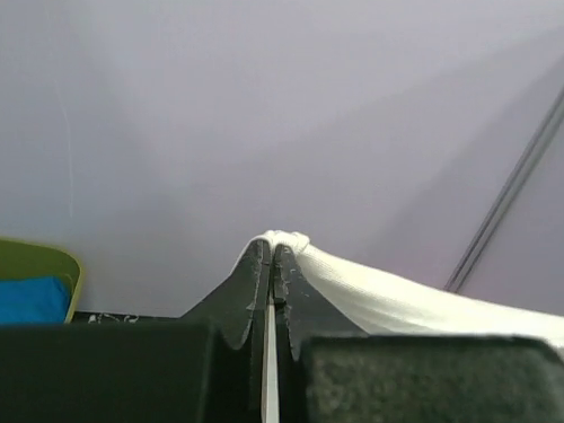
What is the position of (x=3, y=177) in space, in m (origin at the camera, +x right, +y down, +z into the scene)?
(-0.472, -0.058, 0.736)

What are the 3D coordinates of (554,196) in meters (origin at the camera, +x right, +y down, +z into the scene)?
(0.615, -0.033, 0.987)

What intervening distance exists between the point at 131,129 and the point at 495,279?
36.15 inches

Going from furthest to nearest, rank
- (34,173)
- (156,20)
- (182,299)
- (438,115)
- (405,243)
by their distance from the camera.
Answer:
(405,243), (182,299), (438,115), (34,173), (156,20)

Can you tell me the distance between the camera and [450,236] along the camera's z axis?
1.113m

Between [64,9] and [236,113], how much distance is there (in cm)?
31.0

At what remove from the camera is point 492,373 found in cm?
3.2

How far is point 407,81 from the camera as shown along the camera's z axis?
0.848m

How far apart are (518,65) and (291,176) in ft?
1.719

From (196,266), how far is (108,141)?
13.01 inches

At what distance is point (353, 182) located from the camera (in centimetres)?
94.3

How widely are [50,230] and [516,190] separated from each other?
1035 millimetres

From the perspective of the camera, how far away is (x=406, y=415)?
0.033 m

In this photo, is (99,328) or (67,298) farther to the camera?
(67,298)

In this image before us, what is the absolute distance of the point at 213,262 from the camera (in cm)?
95.6

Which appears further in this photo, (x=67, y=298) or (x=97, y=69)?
(x=67, y=298)

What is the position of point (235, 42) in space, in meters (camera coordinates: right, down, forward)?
(-0.078, -0.282, 0.722)

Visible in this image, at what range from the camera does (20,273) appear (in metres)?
0.805

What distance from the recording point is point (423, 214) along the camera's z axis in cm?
104.9

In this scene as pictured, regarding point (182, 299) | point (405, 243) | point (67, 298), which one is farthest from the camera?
point (405, 243)

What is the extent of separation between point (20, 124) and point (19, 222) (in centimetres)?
18.9

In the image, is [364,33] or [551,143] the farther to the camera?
[551,143]

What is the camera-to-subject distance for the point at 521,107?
95.9 centimetres
